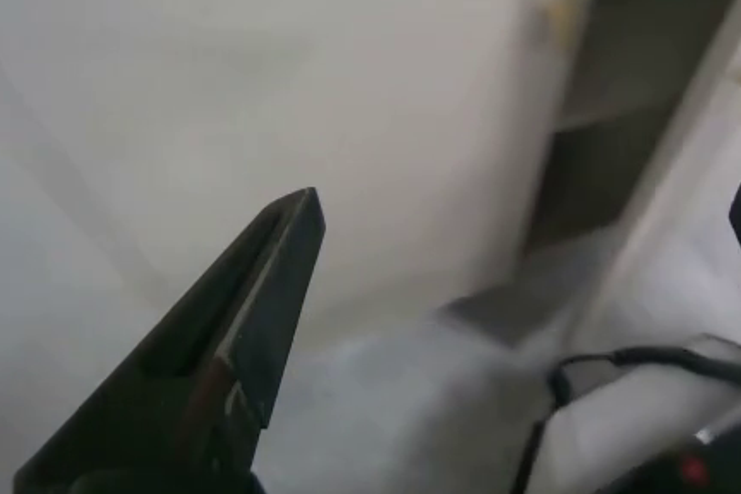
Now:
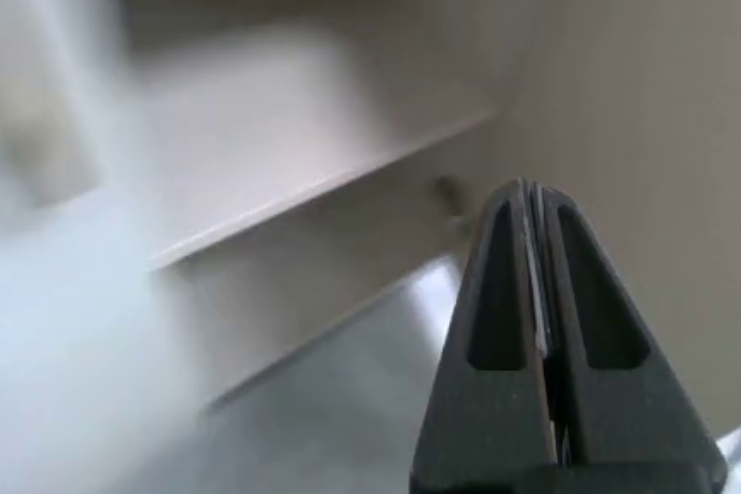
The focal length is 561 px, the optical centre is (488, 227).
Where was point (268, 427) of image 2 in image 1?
[561, 306]
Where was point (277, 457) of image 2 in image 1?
[565, 328]
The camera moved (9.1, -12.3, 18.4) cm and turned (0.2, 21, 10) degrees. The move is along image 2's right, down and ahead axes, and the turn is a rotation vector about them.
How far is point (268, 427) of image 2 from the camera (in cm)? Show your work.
In image 1: (561, 306)
Lens distortion: small
Corrected for the turn = (561, 306) rotated by (-0.2, -21, -10) degrees = (367, 313)
Disparity in y = 313 − 427 = -114 px
Pixels from centre = 313 − 227 = 86 px
Depth = (focal length × move down − pixels from centre × move ahead) / disparity = (561 × (-12.3) − 86 × 18.4) / (-114) = (-6900.3 − 1582.4) / (-114) = -8482.7 / (-114) = 74.4 cm
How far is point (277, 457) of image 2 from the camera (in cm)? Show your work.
In image 1: (565, 328)
Lens distortion: small
Corrected for the turn = (565, 328) rotated by (-0.2, -21, -10) degrees = (375, 334)
Disparity in y = 334 − 457 = -123 px
Pixels from centre = 334 − 227 = 107 px
Depth = (focal length × move down − pixels from centre × move ahead) / disparity = (561 × (-12.3) − 107 × 18.4) / (-123) = (-6900.3 − 1968.8) / (-123) = -8869.1 / (-123) = 72.1 cm
